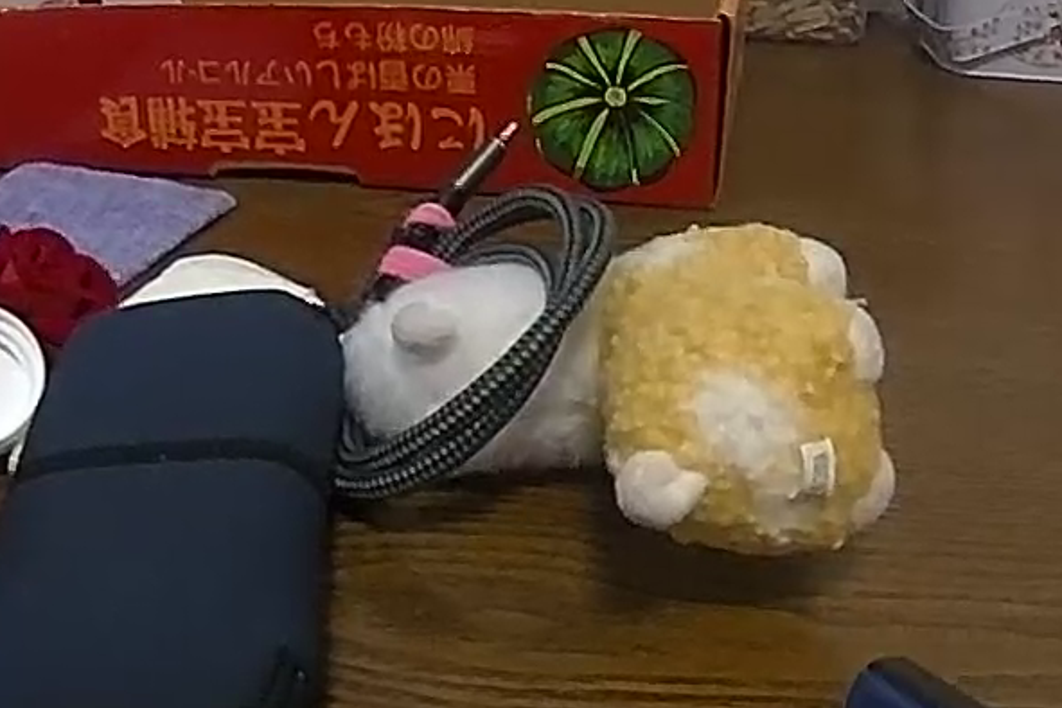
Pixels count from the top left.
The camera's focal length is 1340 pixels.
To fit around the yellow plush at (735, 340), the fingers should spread 5.4 centimetres.
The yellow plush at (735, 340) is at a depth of 25.0 centimetres.
